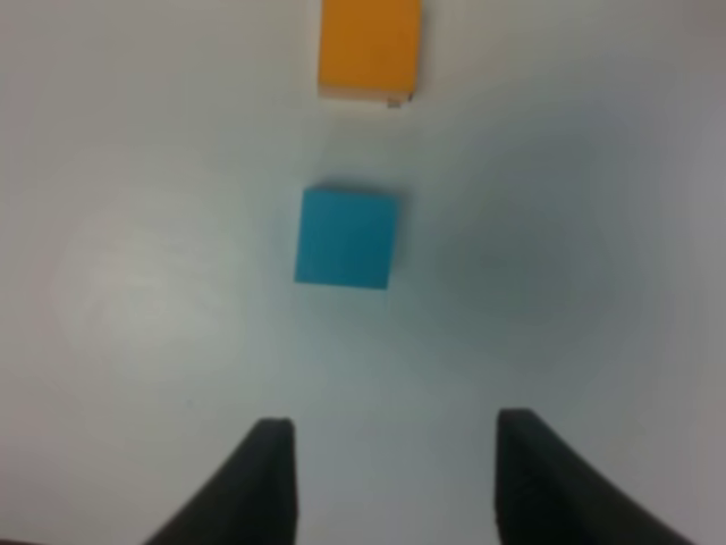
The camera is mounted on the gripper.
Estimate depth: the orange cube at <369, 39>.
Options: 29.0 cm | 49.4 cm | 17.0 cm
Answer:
29.0 cm
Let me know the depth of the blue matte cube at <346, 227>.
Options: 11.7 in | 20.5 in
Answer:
11.7 in
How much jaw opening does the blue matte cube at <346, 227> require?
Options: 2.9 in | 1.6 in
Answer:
1.6 in
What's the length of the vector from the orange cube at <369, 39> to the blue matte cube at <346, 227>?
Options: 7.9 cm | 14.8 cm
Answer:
7.9 cm
